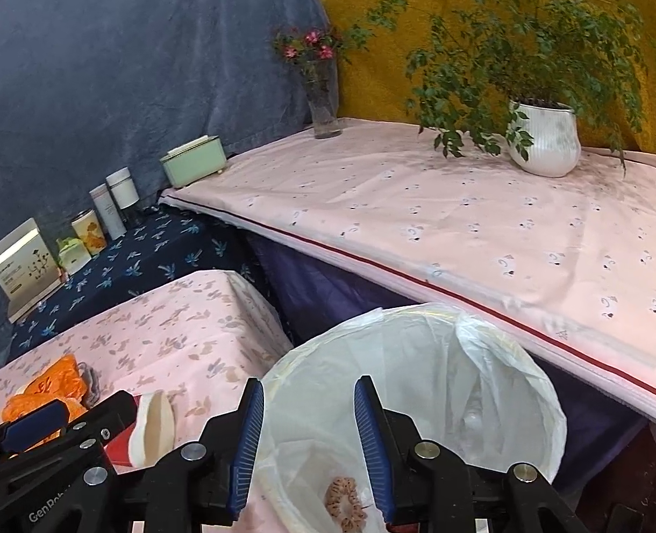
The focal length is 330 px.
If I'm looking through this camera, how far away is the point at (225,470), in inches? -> About 2.7 in from the camera.
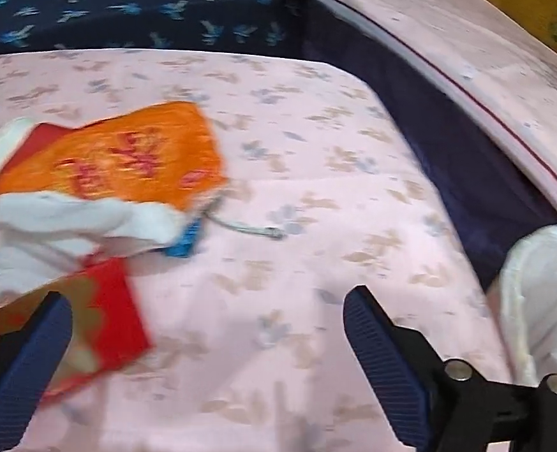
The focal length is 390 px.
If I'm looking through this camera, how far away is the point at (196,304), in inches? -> About 8.8 in from the camera.
